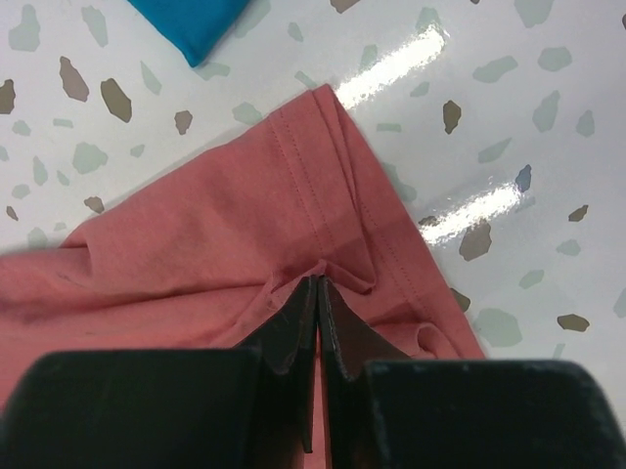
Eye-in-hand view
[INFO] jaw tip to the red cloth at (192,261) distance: 2.7 inches
